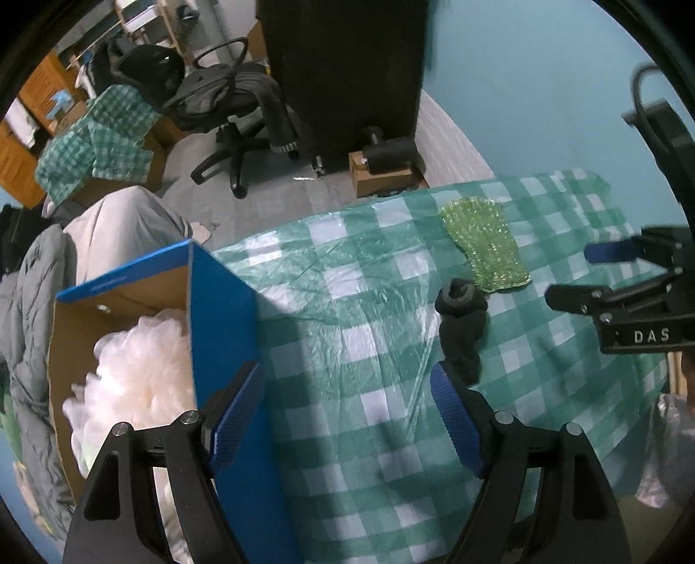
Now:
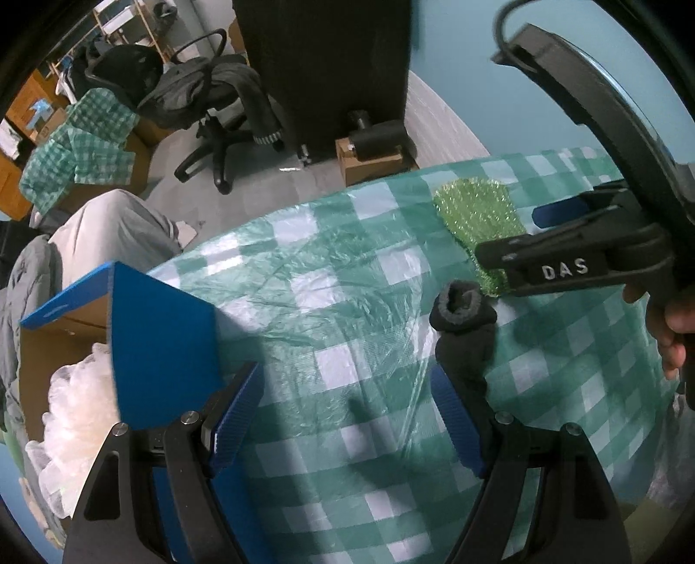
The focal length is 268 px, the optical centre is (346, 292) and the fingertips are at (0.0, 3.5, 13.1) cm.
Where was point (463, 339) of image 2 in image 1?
[461, 321]
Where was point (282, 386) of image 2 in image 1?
[313, 357]
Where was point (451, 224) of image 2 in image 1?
[454, 233]
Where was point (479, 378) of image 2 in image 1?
[472, 352]
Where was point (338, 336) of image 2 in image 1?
[362, 317]
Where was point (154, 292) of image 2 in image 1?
[216, 272]
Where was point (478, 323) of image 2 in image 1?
[472, 308]
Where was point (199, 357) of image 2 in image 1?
[244, 330]
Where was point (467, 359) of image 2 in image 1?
[463, 336]
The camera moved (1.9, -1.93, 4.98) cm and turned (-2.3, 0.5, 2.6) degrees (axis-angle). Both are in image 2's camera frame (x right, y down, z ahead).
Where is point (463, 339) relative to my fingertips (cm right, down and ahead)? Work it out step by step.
Match in image 1: (461, 321)
Lens distortion: too large to triangulate
Estimated depth ~ 15.2 cm
Right of the camera ~ 7.2 cm
Down from the camera ~ 2.9 cm
Offset = (right, down, depth) - fingertips = (7.2, 2.9, 15.2) - (0.0, 3.5, 13.1) = (7.2, -0.6, 2.1) cm
Between the fingers? no
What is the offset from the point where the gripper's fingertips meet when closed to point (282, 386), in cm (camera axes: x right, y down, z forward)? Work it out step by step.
Match in image 1: (313, 357)
Lens distortion: too large to triangulate
Estimated depth ~ 19.0 cm
Right of the camera ~ -4.8 cm
Down from the camera ~ 7.1 cm
Offset = (right, down, depth) - fingertips = (-4.8, 7.1, 19.0) - (0.0, 3.5, 13.1) = (-4.8, 3.6, 5.9) cm
Between the fingers? no
